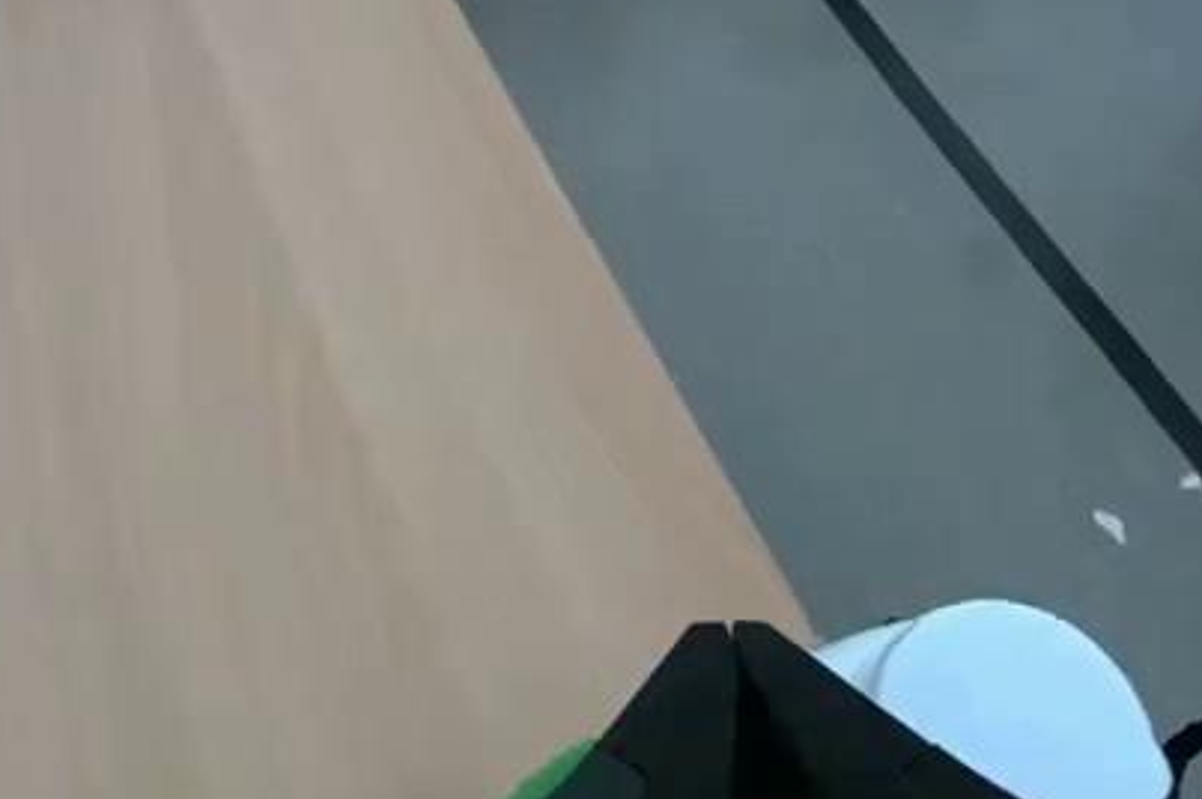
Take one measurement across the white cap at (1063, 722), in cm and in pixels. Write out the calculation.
Real size ≈ 4.0 cm
Edge pixels: (906, 621), (1169, 791)
Size in the image = sqrt((1169 - 906)^2 + (791 - 621)^2) = 313 px
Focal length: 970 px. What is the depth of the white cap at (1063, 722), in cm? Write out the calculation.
Depth = focal length * real size / size in the image = 970 * 4.0 / 313 = 12.4 cm
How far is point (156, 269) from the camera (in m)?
0.243
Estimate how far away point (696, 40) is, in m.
1.798
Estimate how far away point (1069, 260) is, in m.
1.655
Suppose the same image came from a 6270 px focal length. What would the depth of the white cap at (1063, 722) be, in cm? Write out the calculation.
Depth = focal length * real size / size in the image = 6270 * 4.0 / 313 = 80.1 cm
